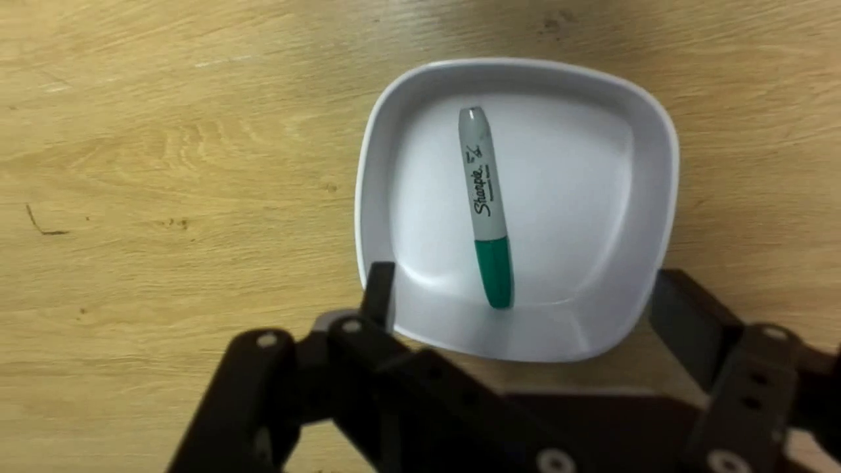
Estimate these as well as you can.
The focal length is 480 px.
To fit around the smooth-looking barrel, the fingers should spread 2 cm.
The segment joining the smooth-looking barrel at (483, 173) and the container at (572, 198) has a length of 6 cm.
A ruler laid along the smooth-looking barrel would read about 14 cm.
